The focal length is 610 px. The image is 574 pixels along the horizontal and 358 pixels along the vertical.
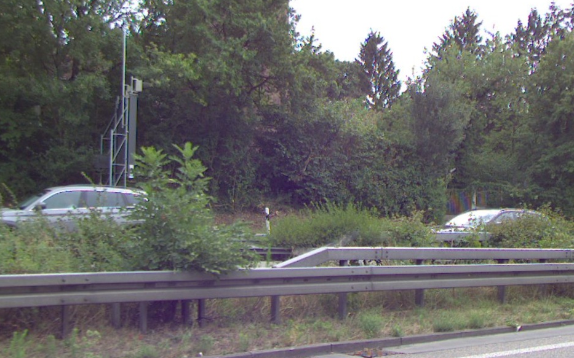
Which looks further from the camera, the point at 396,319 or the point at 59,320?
the point at 396,319

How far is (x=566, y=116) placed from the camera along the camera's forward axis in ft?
127

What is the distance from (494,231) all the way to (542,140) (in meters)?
31.4

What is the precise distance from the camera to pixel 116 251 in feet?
24.6

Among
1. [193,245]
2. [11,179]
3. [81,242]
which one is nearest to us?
[193,245]

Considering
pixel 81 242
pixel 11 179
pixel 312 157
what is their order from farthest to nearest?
pixel 312 157 > pixel 11 179 > pixel 81 242

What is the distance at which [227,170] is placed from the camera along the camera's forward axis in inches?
1113

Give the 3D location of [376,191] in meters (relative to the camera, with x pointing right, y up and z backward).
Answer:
(4.32, -0.58, -29.03)

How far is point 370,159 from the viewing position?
29295 millimetres

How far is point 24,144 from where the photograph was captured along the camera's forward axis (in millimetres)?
21043

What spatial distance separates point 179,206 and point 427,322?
3.52 metres

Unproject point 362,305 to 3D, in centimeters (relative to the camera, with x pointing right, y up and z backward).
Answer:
(101, -164, -803)

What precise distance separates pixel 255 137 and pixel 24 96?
32.2ft

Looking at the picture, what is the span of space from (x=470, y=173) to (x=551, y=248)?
34413mm

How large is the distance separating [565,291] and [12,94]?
60.9 ft

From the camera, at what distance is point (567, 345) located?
22.9ft

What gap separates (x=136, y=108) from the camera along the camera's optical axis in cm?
2522

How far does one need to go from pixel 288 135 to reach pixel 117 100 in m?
8.39

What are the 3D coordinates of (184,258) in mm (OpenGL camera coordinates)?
(-1100, -822, -6491)

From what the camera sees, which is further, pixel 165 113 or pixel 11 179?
pixel 165 113

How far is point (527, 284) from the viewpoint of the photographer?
10.1m

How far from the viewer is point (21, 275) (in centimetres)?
565

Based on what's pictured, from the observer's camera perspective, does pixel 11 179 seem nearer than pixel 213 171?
Yes
